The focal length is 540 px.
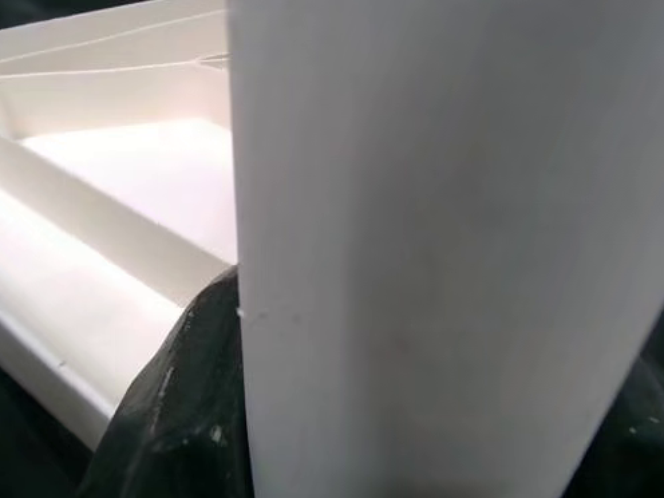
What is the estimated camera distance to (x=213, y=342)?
64mm

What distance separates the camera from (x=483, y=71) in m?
0.046

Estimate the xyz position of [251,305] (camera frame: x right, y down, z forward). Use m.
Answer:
(-0.009, 0.006, 0.062)

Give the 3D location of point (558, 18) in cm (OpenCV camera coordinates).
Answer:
(1.9, -1.9, 4.4)

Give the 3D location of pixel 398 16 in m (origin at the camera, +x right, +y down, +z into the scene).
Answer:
(0.006, -0.020, 0.046)

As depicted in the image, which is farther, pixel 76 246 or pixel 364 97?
pixel 76 246

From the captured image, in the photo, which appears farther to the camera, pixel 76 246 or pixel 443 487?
pixel 76 246

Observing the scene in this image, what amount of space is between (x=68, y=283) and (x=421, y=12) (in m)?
0.141

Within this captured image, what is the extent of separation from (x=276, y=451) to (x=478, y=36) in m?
0.048

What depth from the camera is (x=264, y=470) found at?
64 millimetres

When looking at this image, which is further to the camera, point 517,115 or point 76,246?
point 76,246

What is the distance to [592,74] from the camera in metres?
0.046

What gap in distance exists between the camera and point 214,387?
60 mm

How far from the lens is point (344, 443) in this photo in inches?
2.27

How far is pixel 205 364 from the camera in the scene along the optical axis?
0.062m

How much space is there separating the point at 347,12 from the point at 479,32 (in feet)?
0.040

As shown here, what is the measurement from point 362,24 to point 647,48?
25mm

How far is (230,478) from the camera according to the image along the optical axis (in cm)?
5.8

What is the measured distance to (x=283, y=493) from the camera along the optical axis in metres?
0.064

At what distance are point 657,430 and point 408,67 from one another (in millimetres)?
45
